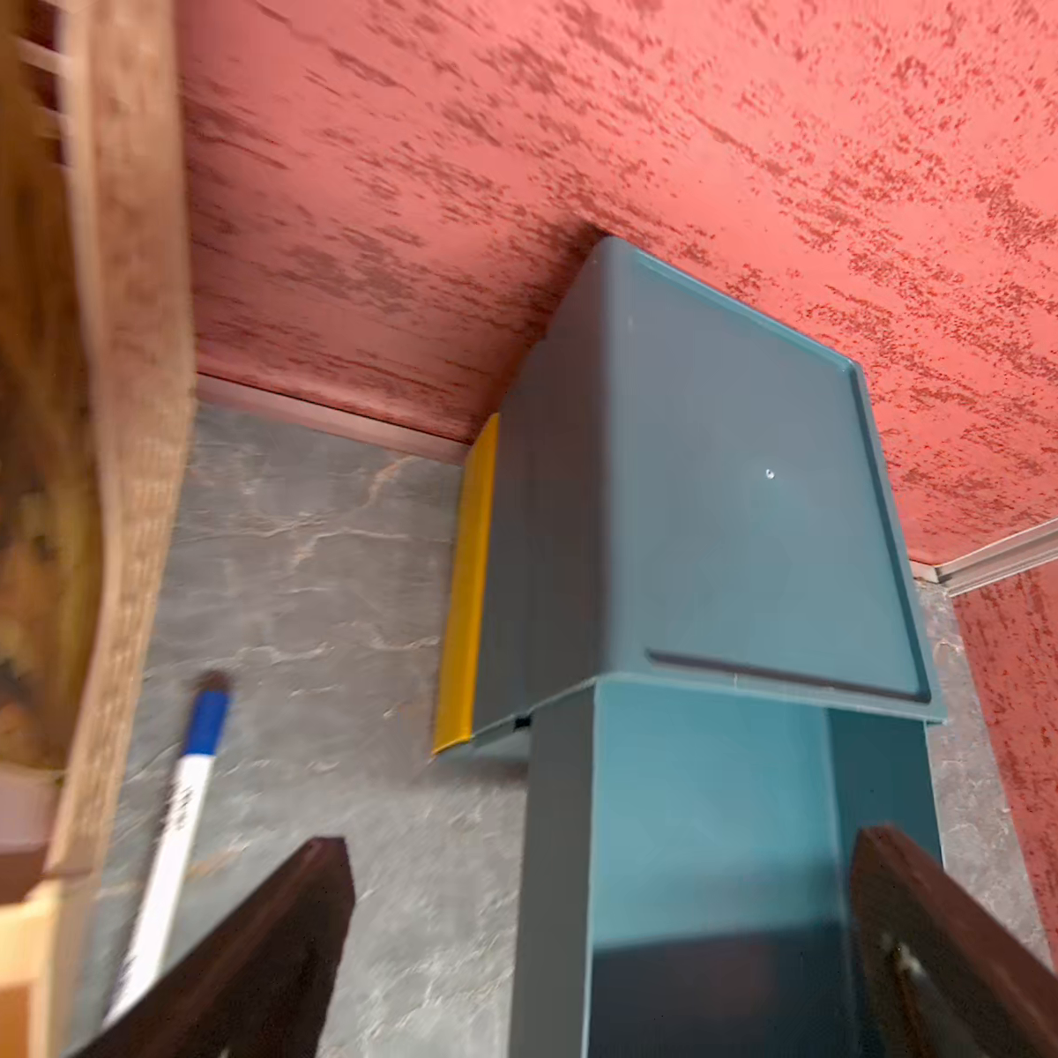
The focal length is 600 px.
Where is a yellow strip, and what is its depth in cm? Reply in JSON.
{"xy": [453, 725], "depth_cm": 33.1}
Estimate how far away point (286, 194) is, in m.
0.30
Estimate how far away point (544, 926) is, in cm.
20.5
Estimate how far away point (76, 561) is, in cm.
24.0
